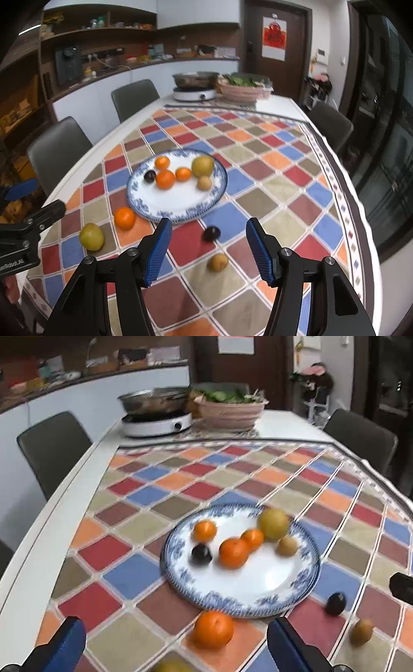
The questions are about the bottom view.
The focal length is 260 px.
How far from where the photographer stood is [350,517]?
0.43 m

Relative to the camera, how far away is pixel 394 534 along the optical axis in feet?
1.29

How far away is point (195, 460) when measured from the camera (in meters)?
0.64

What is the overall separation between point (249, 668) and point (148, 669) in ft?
0.34

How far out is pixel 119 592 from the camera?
0.29 metres

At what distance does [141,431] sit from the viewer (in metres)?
0.79

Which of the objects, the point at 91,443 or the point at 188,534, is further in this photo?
the point at 91,443

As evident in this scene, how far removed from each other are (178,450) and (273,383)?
80.43 inches

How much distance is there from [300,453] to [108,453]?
1.855 ft

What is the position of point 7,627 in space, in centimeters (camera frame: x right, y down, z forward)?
(-26.3, 15.3, 23.0)

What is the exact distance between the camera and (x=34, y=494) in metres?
1.11

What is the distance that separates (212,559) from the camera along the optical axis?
1.075 ft

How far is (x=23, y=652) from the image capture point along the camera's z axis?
0.671 ft

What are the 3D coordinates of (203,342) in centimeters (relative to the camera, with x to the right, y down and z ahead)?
(2.3, -150.7, 202.9)

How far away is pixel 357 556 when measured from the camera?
344mm

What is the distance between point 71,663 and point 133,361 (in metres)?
2.16

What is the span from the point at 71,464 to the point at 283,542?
810mm

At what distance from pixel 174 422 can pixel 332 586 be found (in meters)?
0.67

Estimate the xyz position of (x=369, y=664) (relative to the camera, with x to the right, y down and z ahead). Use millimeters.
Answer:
(192, 163, 199)

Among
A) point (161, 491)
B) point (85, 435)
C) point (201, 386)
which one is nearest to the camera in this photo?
point (161, 491)

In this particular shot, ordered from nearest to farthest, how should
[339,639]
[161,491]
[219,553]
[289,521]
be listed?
[339,639], [219,553], [289,521], [161,491]

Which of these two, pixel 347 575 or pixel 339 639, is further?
pixel 347 575

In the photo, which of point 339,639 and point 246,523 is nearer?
point 339,639
